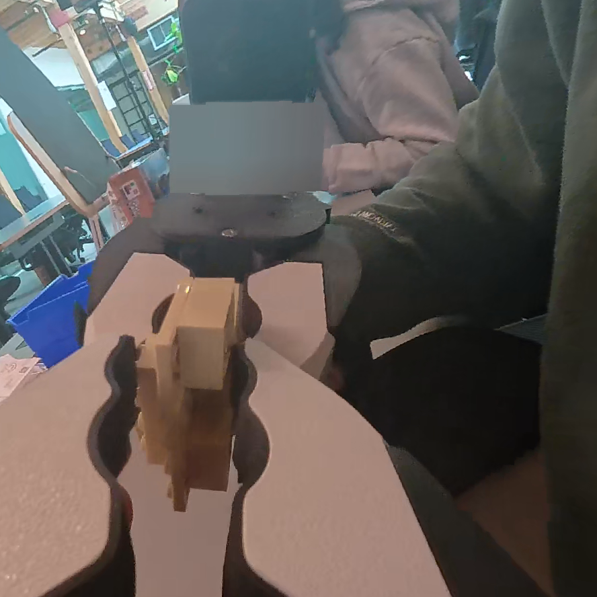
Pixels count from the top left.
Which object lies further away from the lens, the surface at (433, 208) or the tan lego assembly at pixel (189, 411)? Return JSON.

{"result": "surface at (433, 208)"}

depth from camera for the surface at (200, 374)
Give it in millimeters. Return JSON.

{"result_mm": 117}

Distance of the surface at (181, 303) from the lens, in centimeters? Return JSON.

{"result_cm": 12.2}

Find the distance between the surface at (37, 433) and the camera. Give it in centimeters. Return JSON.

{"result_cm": 8.3}

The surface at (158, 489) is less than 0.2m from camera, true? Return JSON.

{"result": false}

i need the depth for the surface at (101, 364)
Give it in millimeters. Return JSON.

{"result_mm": 106}

